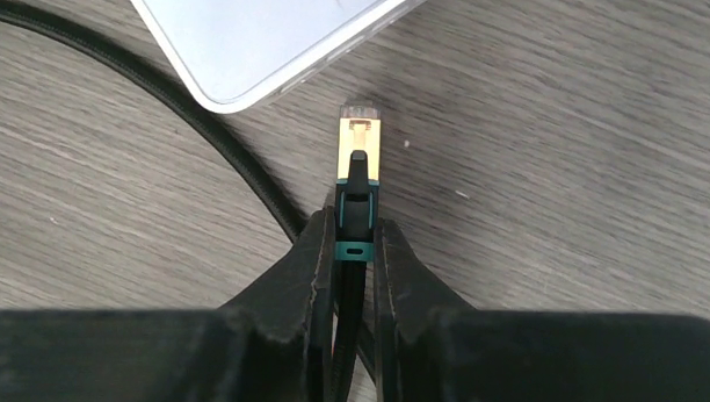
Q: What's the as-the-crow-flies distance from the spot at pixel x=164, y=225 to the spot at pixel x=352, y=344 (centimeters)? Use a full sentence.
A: The distance of the spot at pixel x=164, y=225 from the spot at pixel x=352, y=344 is about 7.6 cm.
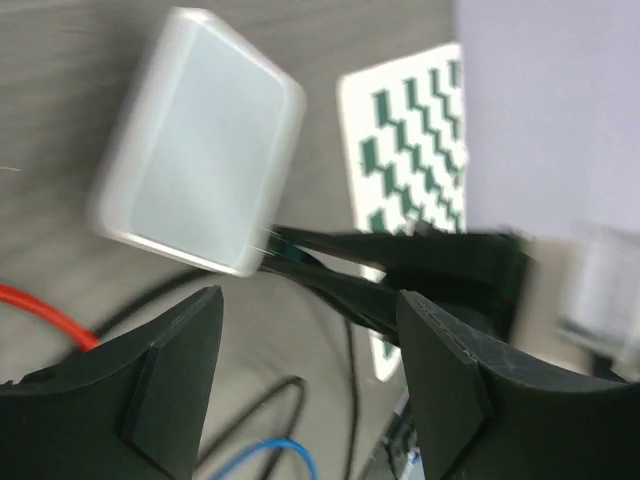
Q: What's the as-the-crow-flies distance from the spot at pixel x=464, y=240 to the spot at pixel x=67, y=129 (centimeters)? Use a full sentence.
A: The distance of the spot at pixel x=464, y=240 from the spot at pixel x=67, y=129 is about 18.5 cm.
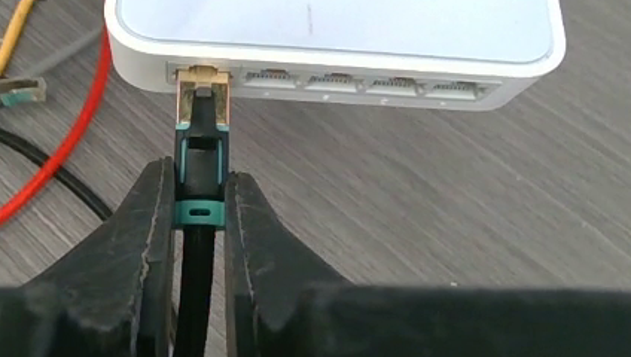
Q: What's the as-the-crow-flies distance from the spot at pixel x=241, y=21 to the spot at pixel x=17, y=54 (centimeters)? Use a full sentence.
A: The distance of the spot at pixel x=241, y=21 from the spot at pixel x=17, y=54 is about 22.2 cm.
